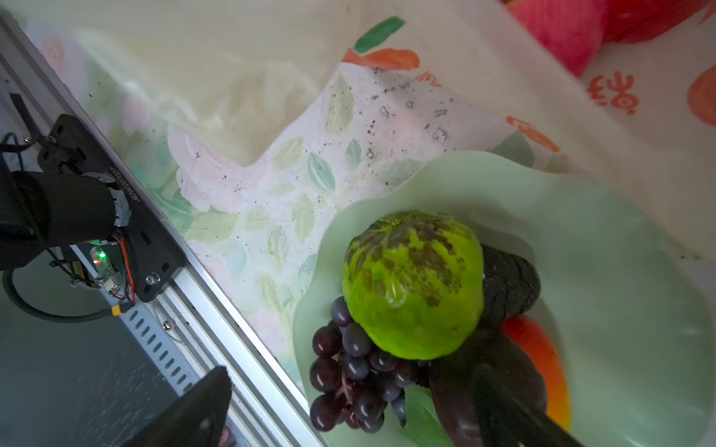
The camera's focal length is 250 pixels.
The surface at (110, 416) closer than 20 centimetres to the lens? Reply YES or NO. NO
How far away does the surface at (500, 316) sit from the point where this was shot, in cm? The depth is 15.1 centimetres.
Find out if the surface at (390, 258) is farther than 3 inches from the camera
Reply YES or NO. YES
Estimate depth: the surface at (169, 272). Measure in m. 0.259 metres, roughly.
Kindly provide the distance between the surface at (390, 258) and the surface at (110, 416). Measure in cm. About 43.0 centimetres, straight-line.
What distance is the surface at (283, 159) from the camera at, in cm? 22.5 centimetres.
